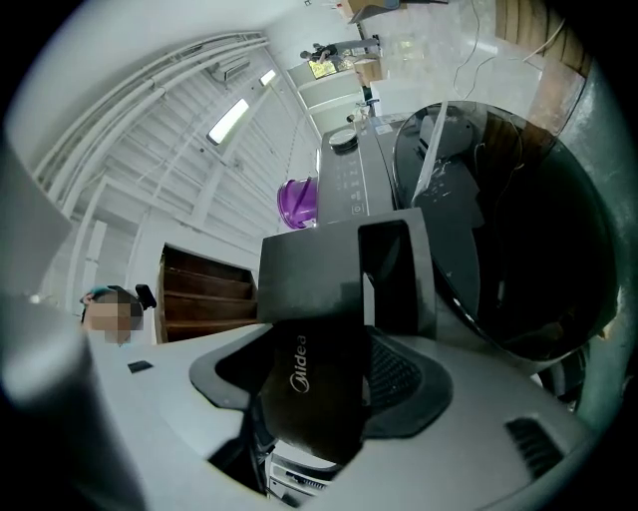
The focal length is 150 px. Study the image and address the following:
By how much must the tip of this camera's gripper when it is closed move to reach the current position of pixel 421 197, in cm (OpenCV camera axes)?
(13.0, -12.3, 5.0)

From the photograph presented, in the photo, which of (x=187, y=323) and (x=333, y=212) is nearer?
(x=333, y=212)

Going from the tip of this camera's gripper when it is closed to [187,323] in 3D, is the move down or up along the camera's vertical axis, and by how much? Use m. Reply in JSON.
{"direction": "down", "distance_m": 0.506}

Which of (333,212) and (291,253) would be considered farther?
(333,212)

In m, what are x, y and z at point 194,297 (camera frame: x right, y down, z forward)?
(-1.132, 0.391, 1.117)

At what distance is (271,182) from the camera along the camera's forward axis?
2.889 meters

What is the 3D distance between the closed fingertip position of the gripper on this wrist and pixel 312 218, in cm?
37.2

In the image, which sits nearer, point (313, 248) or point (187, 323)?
point (313, 248)

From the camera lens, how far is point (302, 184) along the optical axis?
41.7cm

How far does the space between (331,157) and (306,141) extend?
214.06 inches

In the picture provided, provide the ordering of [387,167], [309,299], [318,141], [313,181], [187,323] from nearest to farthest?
1. [309,299]
2. [387,167]
3. [313,181]
4. [187,323]
5. [318,141]

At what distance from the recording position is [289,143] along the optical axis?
3480 millimetres

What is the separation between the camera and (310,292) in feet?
0.305

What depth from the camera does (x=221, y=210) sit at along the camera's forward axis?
6.021 ft

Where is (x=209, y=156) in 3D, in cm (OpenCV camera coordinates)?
(-149.3, -134.6, 157.1)

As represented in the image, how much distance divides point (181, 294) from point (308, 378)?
1.530m

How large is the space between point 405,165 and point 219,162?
2.244 metres

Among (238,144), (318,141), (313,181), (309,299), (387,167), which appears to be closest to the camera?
(309,299)

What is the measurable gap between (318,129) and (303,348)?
6.381 metres

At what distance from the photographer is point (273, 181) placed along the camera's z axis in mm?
2943

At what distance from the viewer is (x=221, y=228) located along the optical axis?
1839 mm

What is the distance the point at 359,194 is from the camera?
0.807 feet

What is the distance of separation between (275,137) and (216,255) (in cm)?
312.4

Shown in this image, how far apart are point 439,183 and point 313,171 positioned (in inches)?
219.30

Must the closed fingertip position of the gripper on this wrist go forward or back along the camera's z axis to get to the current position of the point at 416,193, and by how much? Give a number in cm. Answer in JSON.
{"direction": "forward", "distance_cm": 5.3}

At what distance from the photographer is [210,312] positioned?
1244 millimetres

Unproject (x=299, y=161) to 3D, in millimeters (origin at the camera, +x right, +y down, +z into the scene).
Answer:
(-577, -2729, 3964)
